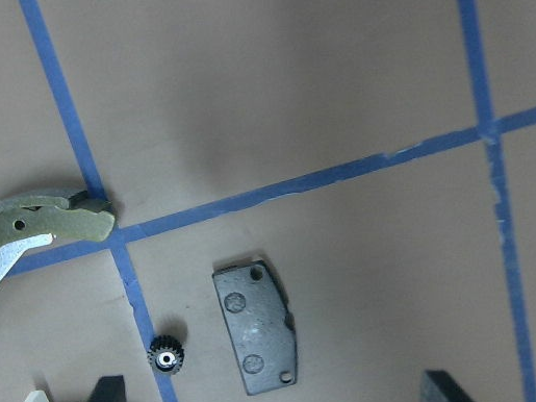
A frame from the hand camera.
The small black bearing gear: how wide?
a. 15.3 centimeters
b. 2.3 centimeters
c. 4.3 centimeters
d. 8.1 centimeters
b
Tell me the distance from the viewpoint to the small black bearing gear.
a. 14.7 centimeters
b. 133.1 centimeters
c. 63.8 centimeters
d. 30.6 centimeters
d
